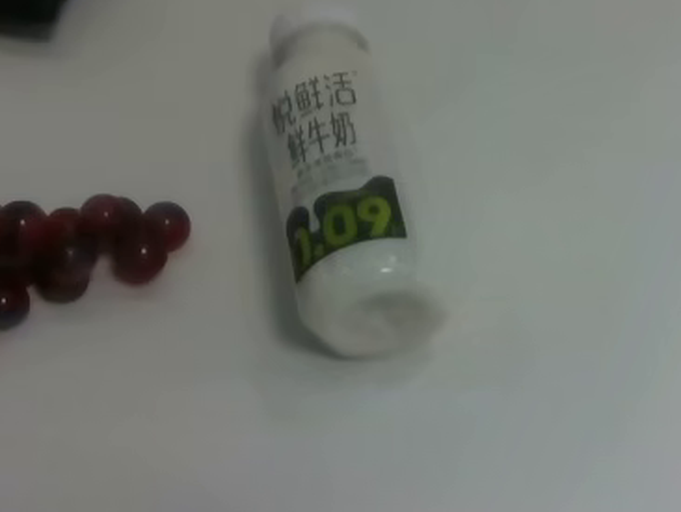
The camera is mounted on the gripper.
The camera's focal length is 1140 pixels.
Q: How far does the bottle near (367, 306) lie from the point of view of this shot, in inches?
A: 15.1 in
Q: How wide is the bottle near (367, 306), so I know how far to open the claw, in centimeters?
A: 4.4 cm
